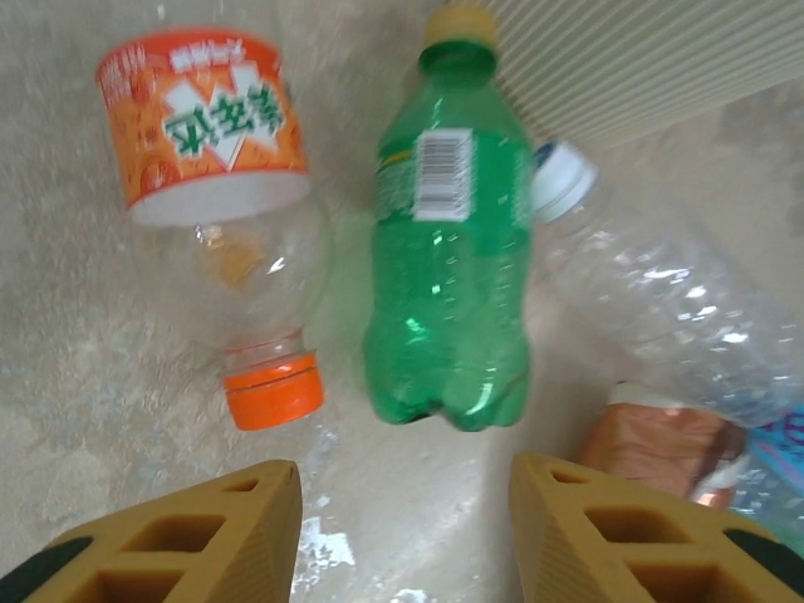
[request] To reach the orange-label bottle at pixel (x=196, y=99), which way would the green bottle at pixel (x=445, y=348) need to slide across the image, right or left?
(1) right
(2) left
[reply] 2
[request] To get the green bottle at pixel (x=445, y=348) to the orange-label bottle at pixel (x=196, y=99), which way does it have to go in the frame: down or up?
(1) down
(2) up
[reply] 2
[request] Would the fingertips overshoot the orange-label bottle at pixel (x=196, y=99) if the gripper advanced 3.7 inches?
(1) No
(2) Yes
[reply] 2
